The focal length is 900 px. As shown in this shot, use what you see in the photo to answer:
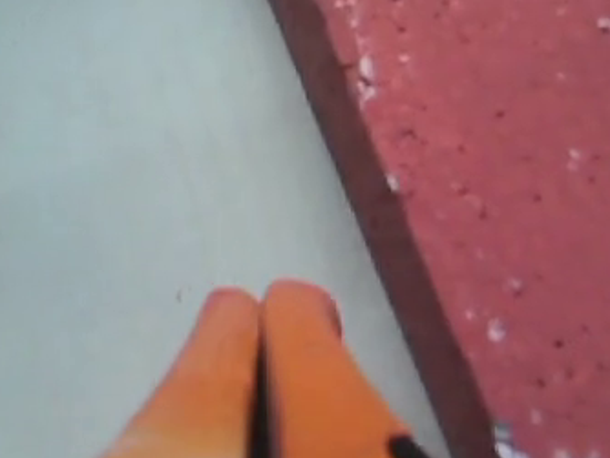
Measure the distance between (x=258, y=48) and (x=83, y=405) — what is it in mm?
73

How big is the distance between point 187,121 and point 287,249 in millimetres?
31

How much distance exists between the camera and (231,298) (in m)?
0.111

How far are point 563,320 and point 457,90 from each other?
0.033m

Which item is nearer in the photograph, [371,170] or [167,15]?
[371,170]

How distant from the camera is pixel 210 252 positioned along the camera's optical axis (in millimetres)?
168

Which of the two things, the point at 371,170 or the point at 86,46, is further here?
the point at 86,46

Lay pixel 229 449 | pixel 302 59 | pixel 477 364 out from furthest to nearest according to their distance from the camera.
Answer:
pixel 302 59 → pixel 477 364 → pixel 229 449

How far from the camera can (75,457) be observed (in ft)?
0.540

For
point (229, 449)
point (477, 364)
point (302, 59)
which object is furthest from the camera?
point (302, 59)

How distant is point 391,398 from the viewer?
168mm

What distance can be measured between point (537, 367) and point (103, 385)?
0.265ft

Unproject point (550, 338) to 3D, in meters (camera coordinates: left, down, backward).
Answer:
(-0.031, 0.014, -0.120)

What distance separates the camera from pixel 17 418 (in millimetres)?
164

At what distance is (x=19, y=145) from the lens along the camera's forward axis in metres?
0.167

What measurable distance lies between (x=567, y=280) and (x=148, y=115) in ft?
0.275

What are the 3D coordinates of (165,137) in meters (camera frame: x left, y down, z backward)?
(0.026, -0.017, -0.168)

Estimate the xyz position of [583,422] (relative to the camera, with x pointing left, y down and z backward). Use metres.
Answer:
(-0.035, 0.024, -0.120)

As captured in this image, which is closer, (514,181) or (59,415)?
(514,181)

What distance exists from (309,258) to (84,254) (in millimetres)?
41

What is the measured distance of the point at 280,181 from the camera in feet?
0.553

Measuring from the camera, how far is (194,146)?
168 millimetres

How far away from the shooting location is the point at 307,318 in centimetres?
10.6
